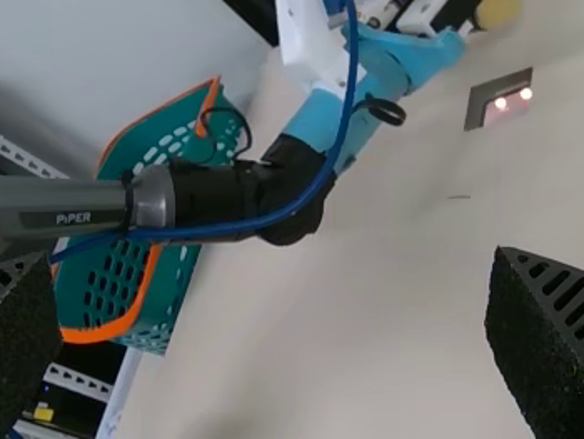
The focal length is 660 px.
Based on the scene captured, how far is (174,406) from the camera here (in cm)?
70.7

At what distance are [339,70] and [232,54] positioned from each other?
0.614m

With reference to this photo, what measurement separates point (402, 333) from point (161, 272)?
355 millimetres

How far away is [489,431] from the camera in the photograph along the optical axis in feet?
1.421

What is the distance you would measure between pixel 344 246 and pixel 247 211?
0.182 m

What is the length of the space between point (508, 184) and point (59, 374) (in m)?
1.146

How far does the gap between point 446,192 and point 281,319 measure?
20.5 centimetres

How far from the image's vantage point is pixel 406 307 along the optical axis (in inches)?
21.33

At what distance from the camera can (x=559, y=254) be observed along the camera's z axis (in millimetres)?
465

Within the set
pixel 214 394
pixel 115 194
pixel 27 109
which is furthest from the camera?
pixel 27 109

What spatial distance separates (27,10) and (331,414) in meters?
0.888

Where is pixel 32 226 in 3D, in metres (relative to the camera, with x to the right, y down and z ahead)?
(-0.167, 0.005, 0.427)

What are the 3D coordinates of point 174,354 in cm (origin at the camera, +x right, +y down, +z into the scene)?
(-13.7, 15.8, 75.8)

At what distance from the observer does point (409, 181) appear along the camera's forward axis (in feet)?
2.022

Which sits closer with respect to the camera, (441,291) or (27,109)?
(441,291)

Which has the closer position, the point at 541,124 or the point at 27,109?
the point at 541,124

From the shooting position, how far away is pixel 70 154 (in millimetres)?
1532

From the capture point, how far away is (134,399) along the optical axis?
81.3 cm

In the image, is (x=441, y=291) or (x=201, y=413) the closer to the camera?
(x=441, y=291)

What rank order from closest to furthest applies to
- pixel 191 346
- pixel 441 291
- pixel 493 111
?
pixel 441 291, pixel 493 111, pixel 191 346

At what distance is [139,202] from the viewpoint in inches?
18.02

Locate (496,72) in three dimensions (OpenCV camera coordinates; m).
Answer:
(0.187, -0.133, 0.605)

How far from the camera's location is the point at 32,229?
1.397 ft
